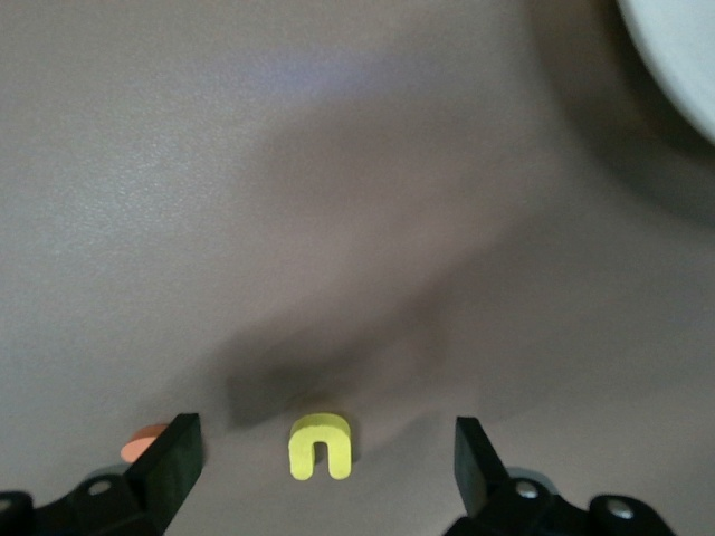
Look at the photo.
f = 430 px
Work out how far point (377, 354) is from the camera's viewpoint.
15.6cm

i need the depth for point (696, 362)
15.8cm

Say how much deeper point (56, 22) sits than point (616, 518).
3.3cm

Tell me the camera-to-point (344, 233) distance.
14.4cm

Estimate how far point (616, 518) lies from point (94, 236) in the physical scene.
16.6cm

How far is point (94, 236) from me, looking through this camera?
14.3cm

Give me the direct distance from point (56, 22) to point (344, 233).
10.5cm

